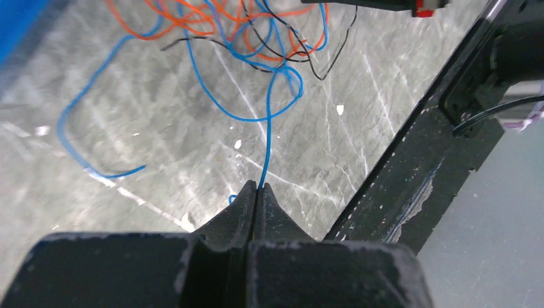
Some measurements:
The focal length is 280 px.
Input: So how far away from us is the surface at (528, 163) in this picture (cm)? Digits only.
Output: 37.6
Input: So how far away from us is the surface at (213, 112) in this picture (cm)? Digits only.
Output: 23.2
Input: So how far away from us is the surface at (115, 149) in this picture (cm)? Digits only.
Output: 21.3
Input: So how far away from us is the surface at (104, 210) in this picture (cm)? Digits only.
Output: 21.7
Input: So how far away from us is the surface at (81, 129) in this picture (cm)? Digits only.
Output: 20.3
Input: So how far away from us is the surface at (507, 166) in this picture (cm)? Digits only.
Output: 36.3
